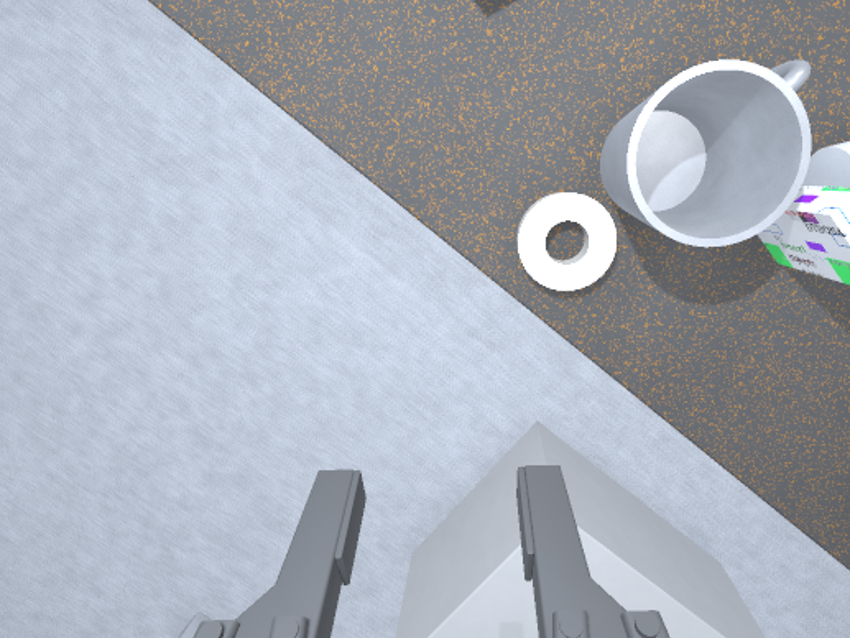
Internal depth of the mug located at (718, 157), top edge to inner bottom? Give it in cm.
9.8
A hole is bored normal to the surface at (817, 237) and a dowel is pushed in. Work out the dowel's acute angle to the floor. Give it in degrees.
0
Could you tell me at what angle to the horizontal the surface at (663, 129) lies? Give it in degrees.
0
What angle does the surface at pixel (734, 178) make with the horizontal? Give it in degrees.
85
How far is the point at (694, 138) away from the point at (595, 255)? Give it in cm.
10.9
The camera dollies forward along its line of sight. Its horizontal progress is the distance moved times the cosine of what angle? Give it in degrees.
72
